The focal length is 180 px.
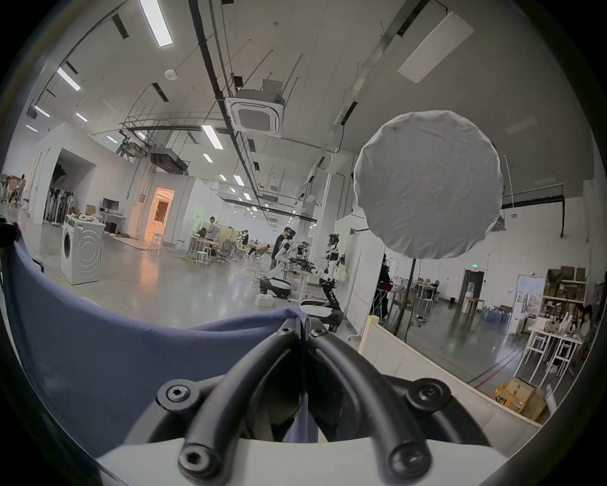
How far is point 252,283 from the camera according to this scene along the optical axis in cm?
448.2

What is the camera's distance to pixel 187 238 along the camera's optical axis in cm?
585.2

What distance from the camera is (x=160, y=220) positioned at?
5.502 metres

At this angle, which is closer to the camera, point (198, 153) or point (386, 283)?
point (386, 283)

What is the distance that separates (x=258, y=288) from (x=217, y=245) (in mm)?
2429

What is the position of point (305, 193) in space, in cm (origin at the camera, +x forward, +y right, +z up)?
(734.9, 6.3, 208.4)

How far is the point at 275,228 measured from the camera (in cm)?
738.4

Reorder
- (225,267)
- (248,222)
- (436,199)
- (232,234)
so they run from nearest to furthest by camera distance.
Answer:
(436,199), (225,267), (232,234), (248,222)

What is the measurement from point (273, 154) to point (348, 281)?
19.706ft

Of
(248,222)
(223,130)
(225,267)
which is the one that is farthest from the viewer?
(248,222)

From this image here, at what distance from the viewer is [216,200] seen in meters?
6.618

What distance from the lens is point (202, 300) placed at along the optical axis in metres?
2.635

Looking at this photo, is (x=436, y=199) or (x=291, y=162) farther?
(x=291, y=162)

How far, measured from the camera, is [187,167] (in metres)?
5.886

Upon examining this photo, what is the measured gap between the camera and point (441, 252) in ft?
2.643

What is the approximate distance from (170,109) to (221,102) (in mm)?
4149

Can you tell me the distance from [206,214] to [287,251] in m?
4.516

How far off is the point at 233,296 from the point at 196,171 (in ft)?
19.298

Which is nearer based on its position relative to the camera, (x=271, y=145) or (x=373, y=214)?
(x=373, y=214)

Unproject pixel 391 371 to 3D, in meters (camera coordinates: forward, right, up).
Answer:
(0.596, 0.389, -0.566)

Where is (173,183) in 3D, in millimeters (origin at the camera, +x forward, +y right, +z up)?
(5587, -5098, 2329)

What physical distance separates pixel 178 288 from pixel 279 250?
2244 mm

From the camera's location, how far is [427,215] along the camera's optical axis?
2.487ft
